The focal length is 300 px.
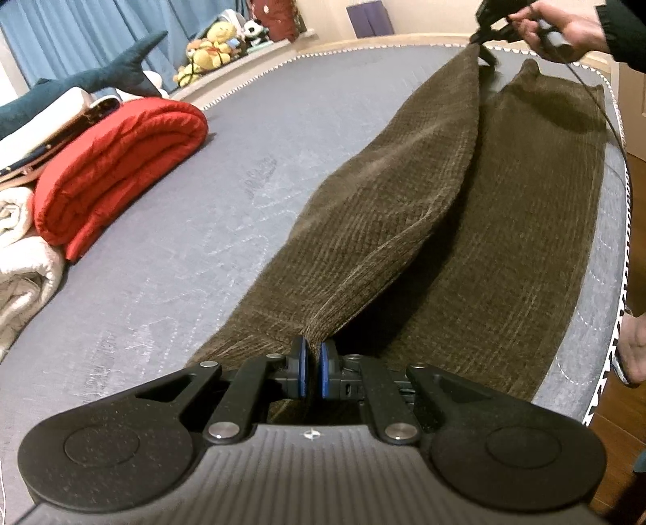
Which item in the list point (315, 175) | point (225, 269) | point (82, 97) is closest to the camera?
point (225, 269)

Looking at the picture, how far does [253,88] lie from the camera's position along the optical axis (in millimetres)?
1156

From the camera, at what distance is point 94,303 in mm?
485

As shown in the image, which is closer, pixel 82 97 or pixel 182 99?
pixel 82 97

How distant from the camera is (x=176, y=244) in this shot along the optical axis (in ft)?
1.62

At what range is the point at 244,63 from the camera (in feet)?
4.08

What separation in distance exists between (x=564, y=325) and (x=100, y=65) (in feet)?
7.35

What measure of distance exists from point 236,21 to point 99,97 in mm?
1199

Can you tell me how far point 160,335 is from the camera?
357 mm

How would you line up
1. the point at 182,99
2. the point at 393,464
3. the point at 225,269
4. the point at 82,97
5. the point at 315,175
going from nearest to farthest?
1. the point at 393,464
2. the point at 225,269
3. the point at 315,175
4. the point at 82,97
5. the point at 182,99

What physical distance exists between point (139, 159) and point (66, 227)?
28.4 centimetres

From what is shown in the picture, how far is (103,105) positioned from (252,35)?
1107 millimetres

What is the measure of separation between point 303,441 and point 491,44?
4.031 feet

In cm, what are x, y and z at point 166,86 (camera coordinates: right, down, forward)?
(-93.1, -119.1, 147.0)

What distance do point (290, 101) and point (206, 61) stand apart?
2.962ft

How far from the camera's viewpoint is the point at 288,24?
3.985 feet

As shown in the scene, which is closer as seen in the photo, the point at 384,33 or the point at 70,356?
the point at 70,356

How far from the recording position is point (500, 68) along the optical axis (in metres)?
0.56

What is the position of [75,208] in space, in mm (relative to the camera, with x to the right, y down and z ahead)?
(-649, -182, 622)

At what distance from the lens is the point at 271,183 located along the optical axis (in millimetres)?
508

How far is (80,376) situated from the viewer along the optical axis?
36.4 cm

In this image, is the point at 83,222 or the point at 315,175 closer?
the point at 315,175

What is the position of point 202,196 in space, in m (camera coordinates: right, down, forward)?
(-0.228, -0.161, 0.580)
